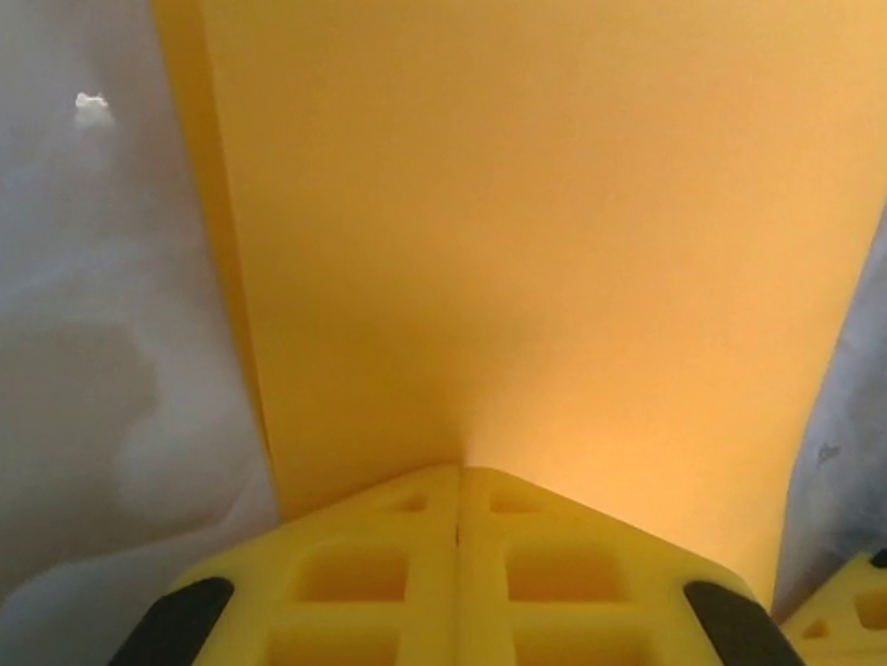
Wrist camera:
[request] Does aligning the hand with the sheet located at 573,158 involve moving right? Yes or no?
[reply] yes
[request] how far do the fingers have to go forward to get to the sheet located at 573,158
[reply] around 2.0 cm
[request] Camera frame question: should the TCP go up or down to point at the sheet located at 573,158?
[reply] up
